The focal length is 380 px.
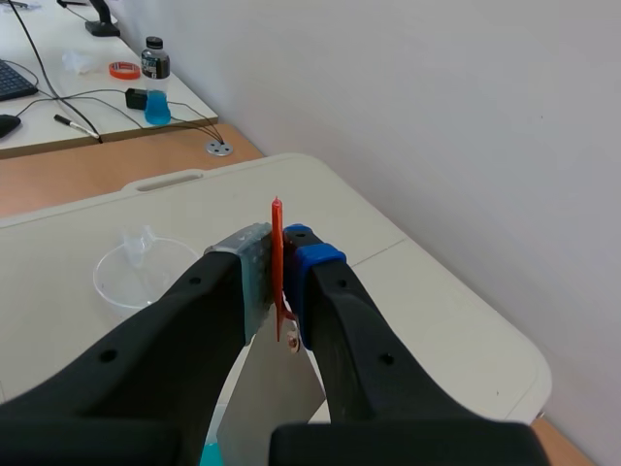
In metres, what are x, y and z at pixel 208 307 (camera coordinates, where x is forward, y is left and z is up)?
(0.085, 0.024, -0.017)

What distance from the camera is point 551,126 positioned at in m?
0.526

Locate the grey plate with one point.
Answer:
(272, 408)

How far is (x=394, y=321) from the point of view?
477mm

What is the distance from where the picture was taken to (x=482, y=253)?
66.8 centimetres

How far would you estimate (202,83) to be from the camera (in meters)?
1.205

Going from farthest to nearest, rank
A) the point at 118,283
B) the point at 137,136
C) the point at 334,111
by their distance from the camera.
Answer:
1. the point at 137,136
2. the point at 334,111
3. the point at 118,283

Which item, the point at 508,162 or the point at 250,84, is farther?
the point at 250,84

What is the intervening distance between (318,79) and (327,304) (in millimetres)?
820

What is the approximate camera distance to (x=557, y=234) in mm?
566

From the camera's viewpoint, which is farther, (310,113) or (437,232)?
(310,113)

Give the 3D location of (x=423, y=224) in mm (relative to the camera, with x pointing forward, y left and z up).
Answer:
(746, -211, 12)

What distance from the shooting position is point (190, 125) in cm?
110.2

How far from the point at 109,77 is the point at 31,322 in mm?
1049

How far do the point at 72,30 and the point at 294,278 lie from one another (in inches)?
67.18

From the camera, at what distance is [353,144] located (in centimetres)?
81.5

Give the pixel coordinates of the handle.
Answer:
(277, 233)

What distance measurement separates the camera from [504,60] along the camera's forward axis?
54.3 cm

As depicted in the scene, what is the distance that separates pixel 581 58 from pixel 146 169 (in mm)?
875
